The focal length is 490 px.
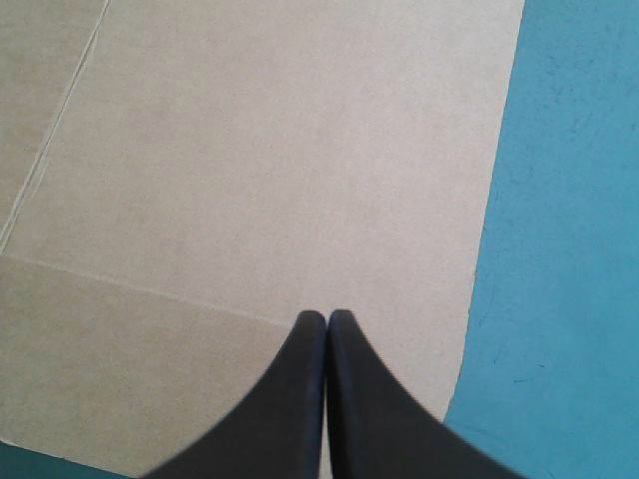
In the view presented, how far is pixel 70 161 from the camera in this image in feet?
1.021

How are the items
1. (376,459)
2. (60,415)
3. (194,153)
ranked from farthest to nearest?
(194,153)
(60,415)
(376,459)

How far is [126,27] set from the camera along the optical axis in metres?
0.338

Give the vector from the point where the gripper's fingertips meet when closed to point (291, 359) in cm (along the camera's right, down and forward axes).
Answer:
(-0.7, -0.5, -2.9)

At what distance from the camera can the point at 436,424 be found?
74 mm

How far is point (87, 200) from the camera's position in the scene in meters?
0.306

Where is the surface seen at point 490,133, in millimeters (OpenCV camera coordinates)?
(117, -56, 336)

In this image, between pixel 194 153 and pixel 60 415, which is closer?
pixel 60 415

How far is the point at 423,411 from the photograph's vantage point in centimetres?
7.8

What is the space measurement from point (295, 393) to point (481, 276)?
0.253 m

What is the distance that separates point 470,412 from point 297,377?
23.9 cm

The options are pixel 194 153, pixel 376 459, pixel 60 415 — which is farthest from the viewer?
pixel 194 153

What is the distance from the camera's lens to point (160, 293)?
294 millimetres

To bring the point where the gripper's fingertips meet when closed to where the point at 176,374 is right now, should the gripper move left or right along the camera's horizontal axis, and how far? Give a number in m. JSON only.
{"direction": "left", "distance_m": 0.083}

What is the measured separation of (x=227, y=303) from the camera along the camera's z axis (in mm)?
295

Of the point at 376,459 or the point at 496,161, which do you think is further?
the point at 496,161

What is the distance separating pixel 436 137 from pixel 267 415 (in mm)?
284

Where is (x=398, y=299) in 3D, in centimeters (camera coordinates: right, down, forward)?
(4.9, 5.1, 30.3)

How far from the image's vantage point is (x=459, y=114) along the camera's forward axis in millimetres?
338

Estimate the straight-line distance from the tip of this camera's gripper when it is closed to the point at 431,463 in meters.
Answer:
0.062

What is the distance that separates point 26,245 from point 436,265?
0.816 ft

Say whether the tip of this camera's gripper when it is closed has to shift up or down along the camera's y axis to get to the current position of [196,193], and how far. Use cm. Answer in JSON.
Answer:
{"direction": "up", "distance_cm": 4.7}

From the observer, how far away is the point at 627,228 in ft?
1.067

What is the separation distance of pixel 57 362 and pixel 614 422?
325mm

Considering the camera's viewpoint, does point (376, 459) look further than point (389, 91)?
No

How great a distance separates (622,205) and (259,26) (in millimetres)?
273

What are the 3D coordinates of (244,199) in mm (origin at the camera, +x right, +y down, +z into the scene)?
(-47, -11, 313)
